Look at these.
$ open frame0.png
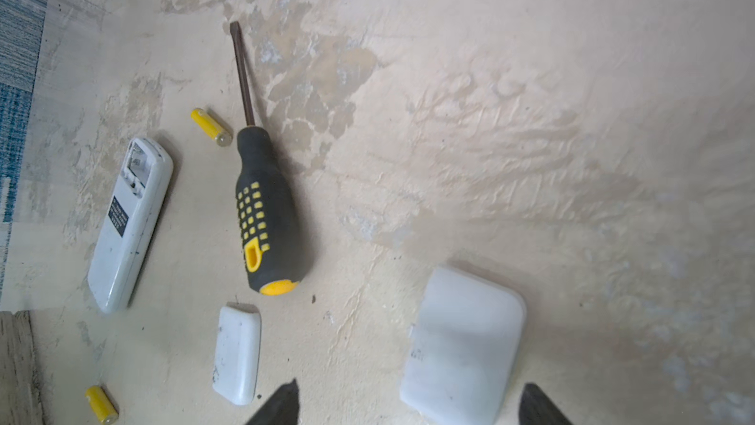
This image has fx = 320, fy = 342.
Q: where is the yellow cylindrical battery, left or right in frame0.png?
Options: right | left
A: left
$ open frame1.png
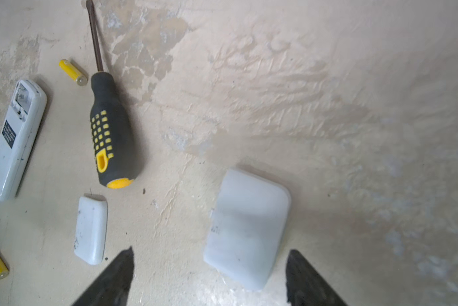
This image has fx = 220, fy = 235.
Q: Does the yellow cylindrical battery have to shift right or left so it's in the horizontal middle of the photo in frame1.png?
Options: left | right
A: right
